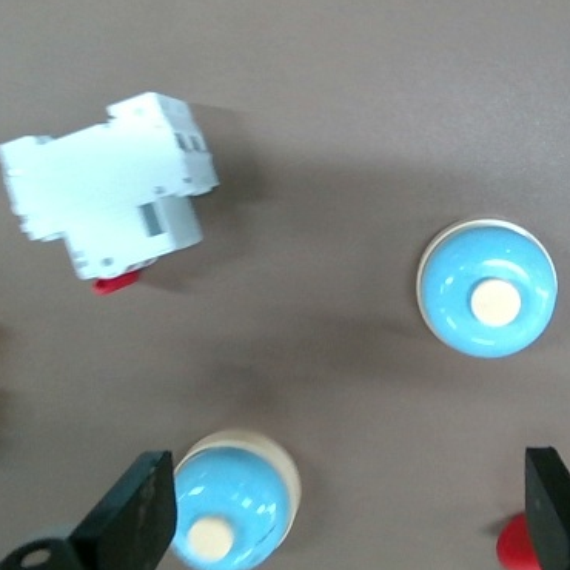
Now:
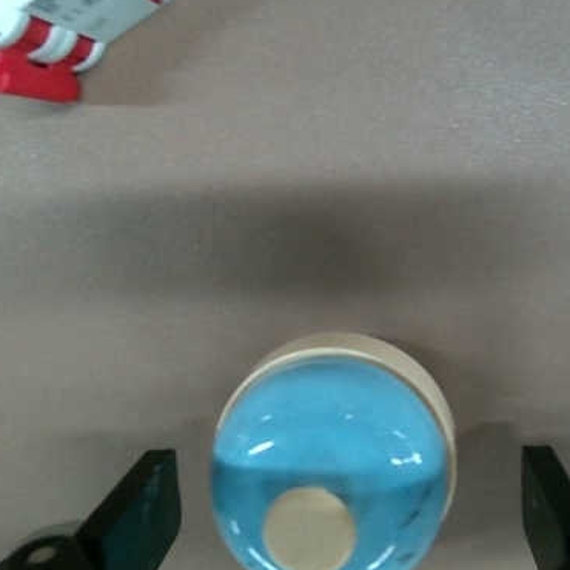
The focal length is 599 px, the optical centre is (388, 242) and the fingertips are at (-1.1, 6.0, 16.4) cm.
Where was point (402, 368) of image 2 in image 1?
[276, 461]
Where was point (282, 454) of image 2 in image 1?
[205, 496]
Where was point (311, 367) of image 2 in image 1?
[229, 452]
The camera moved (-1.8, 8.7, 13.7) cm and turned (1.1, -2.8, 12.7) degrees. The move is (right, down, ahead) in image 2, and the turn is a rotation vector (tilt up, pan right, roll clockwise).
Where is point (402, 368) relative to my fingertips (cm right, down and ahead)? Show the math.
Match in image 1: (276, 461)
Lens distortion: small
Without the rotation = (276, 461) rotated by (-1.1, 2.8, -12.7) degrees = (357, 489)
Parallax in y = 489 − 368 = 121 px
Pixels from centre = 489 − 242 = 247 px
Depth = (focal length × move down − pixels from centre × move ahead) ÷ parallax = (599 × 8.7 − 247 × 13.7) ÷ 121 = (5211.3 − 3383.9) ÷ 121 = 1827.4 ÷ 121 = 15.1 cm
Right of the camera = (x − centre x) × depth ÷ focal length = (402 − 388) × 15.1 ÷ 599 = 0.4 cm
Down from the camera = (y − centre y) × depth ÷ focal length = (368 − 242) × 15.1 ÷ 599 = 3.2 cm
From the fingertips = (right, down, depth) − fingertips = (0.4, 3.2, 15.1) − (-1.1, 6.0, 16.4) = (1.5, -2.8, -1.3) cm
Is that point where the fingertips would close? no
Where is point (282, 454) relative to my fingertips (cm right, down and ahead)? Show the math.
Match in image 1: (205, 496)
Lens distortion: small
Without the rotation = (205, 496) rotated by (-1.1, 2.8, -12.7) degrees = (296, 537)
Parallax in y = 537 − 454 = 83 px
Pixels from centre = 537 − 242 = 295 px
Depth = (focal length × move down − pixels from centre × move ahead) ÷ parallax = (599 × 8.7 − 295 × 13.7) ÷ 83 = (5211.3 − 4041.5) ÷ 83 = 1169.8 ÷ 83 = 14.1 cm
Right of the camera = (x − centre x) × depth ÷ focal length = (282 − 388) × 14.1 ÷ 599 = -2.5 cm
Down from the camera = (y − centre y) × depth ÷ focal length = (454 − 242) × 14.1 ÷ 599 = 5.0 cm
From the fingertips = (right, down, depth) − fingertips = (-2.5, 5.0, 14.1) − (-1.1, 6.0, 16.4) = (-1.4, -1.0, -2.3) cm
Is that point where the fingertips would close? maybe
